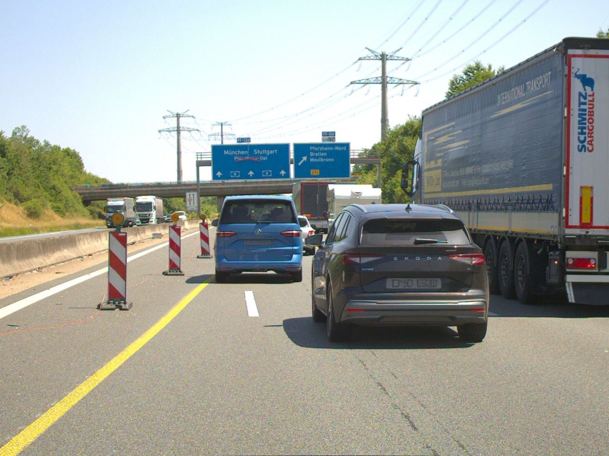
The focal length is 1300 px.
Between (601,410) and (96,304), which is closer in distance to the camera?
(601,410)

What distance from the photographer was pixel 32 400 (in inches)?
409

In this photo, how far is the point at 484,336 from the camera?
1467 cm

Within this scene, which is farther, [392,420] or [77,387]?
[77,387]

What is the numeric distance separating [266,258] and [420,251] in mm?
13401

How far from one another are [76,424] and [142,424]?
0.46 metres

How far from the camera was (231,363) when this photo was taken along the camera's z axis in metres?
12.9

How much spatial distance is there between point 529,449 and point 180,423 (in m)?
2.48

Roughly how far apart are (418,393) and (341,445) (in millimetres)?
2537

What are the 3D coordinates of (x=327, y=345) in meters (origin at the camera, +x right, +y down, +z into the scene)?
(0.26, 1.32, 14.74)

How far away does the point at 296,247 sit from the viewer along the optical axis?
89.4 ft

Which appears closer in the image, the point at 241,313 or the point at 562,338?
the point at 562,338

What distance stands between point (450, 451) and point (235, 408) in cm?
223

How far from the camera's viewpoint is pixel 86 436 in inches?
347

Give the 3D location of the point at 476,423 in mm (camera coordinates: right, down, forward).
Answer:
(1227, 1385, 9297)

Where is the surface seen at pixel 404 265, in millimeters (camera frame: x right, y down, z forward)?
(1062, 394, 13926)

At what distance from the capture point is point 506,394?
10794 millimetres

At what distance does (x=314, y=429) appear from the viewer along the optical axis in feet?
29.7

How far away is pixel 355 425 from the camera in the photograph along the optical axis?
9.27 meters

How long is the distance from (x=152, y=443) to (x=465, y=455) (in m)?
2.04

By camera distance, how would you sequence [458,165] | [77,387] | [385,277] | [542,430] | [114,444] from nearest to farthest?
[114,444], [542,430], [77,387], [385,277], [458,165]

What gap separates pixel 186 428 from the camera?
9.20 m

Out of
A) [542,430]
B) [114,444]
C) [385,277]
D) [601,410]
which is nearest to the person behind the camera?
[114,444]
